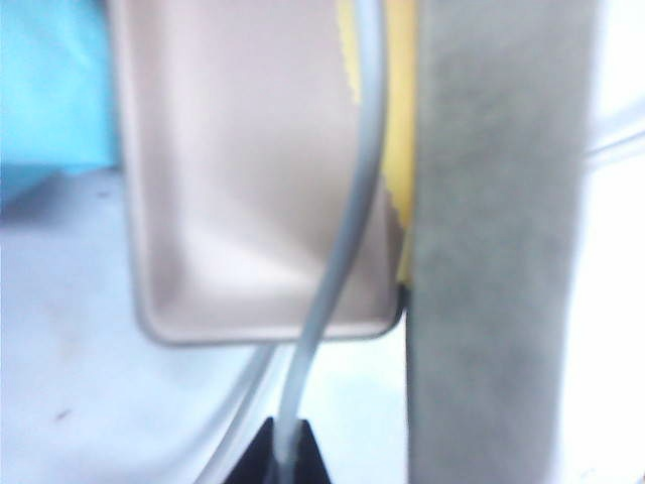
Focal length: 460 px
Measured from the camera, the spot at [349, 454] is 0.15 metres away.
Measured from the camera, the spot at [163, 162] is 0.12 metres away.
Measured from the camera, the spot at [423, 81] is 0.09 metres away.
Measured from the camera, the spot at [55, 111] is 0.09 metres away.
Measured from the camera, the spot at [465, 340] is 0.09 metres away.
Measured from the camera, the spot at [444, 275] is 0.09 metres away.
